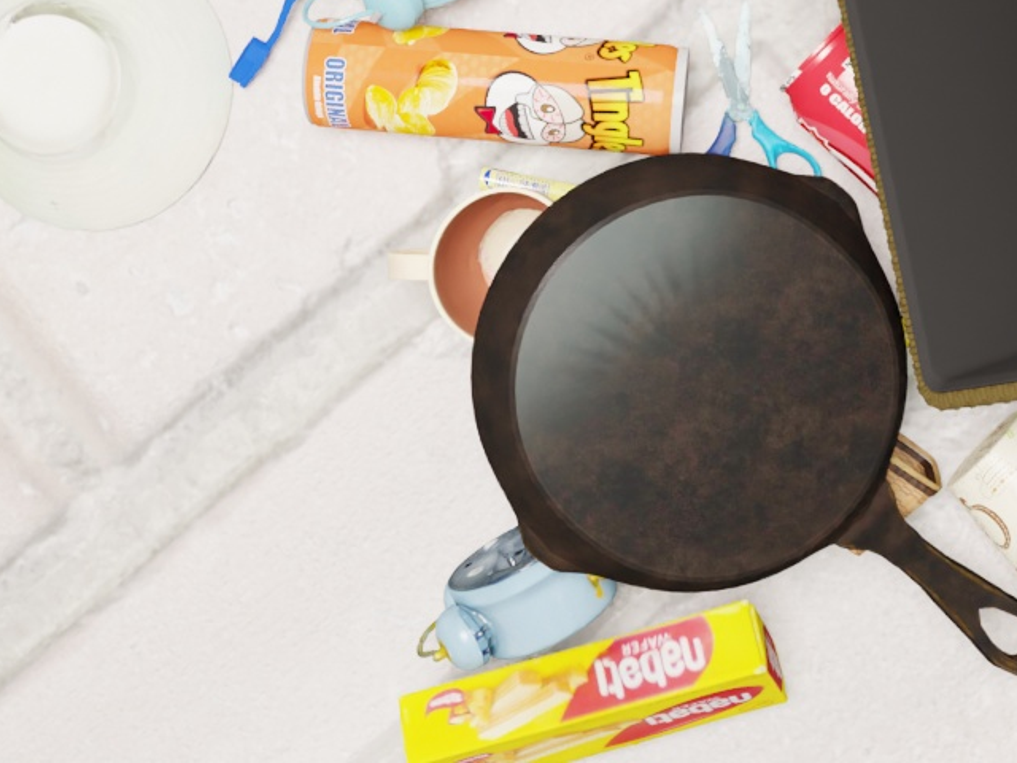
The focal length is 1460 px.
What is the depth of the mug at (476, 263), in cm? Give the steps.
Edges: (539, 196), (460, 332)
Physical span parallel to the image plane ≈ 8.7 cm
Apparent span = sqrt((539 - 460)^2 + (332 - 196)^2) = 157 px
Depth = focal length * physical span / apparent span = 1460 * 8.7 / 157 = 80.9 cm
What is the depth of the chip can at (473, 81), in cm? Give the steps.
Edges: (304, 73), (685, 100)
Physical span parallel to the image plane ≈ 21.5 cm
Apparent span = sqrt((685 - 304)^2 + (100 - 73)^2) = 382 px
Depth = focal length * physical span / apparent span = 1460 * 21.5 / 382 = 82.2 cm
